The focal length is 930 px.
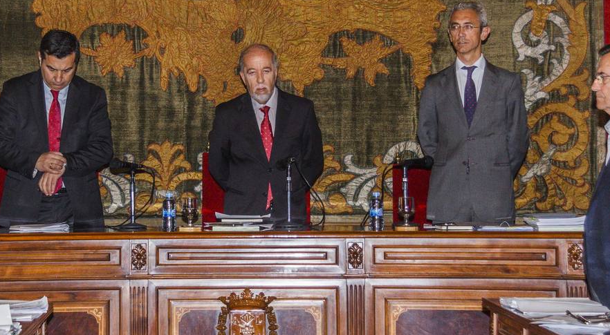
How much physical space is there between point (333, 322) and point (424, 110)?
1414 mm

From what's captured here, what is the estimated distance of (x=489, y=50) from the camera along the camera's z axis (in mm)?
5994

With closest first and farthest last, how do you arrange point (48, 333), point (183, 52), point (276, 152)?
point (48, 333), point (276, 152), point (183, 52)

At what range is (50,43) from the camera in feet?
15.4

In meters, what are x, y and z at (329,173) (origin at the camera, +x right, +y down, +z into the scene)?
(0.15, 0.04, 5.98)

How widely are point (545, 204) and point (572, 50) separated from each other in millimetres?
991

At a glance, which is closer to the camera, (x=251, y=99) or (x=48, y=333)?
(x=48, y=333)

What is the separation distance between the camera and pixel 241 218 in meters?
4.50

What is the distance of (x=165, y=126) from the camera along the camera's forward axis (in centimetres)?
594

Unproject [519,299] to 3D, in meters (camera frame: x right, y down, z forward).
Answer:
(0.73, 0.45, 3.25)

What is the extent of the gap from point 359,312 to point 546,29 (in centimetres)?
263

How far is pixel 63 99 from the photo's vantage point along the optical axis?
4.93m

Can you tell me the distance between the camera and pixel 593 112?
5.98m

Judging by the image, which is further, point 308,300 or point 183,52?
point 183,52

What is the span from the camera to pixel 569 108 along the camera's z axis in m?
5.99

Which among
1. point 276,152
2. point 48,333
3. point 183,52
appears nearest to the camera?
point 48,333

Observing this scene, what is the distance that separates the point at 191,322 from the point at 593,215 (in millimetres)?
1812

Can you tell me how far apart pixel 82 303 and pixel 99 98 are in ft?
4.11

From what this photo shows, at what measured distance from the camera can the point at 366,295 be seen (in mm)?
4284

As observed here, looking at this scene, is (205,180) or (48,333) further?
(205,180)

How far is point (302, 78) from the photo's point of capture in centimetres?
598

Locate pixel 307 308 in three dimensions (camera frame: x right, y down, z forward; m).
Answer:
(0.01, 0.64, 4.27)

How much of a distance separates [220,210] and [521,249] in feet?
5.71
